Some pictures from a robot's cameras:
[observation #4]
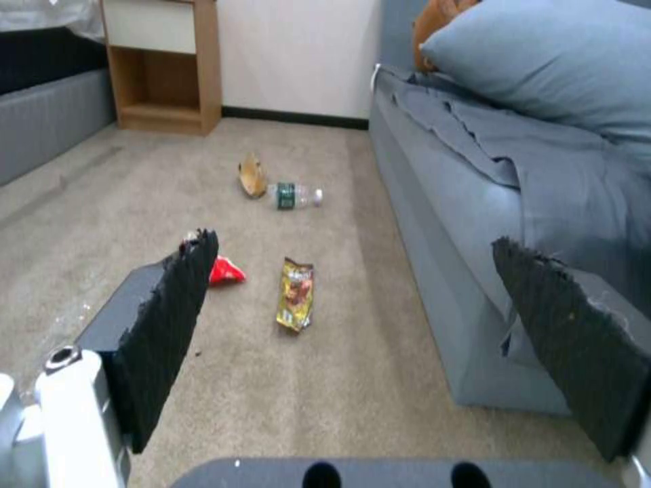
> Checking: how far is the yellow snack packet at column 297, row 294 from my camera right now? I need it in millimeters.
763
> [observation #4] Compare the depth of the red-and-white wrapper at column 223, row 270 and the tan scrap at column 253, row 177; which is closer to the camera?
red-and-white wrapper
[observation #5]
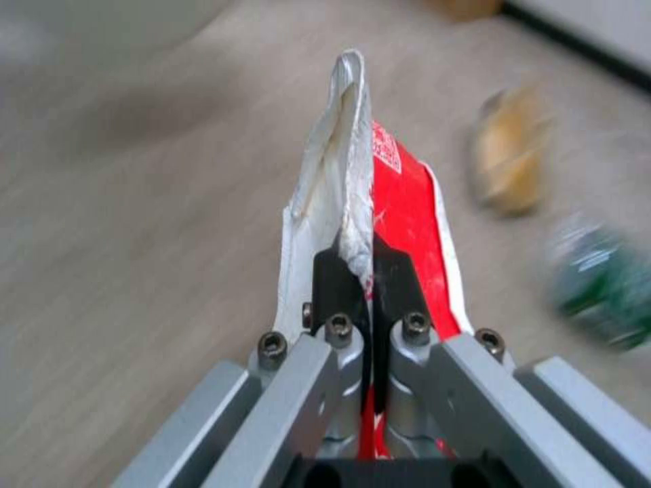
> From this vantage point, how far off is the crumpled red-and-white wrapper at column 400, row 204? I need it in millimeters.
170
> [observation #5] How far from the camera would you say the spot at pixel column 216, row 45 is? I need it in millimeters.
441
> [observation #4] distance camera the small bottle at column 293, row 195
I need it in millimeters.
1069
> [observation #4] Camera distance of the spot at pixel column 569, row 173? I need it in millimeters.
476
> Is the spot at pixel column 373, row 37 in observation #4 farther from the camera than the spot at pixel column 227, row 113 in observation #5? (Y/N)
Y
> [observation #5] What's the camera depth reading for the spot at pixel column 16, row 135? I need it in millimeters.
266
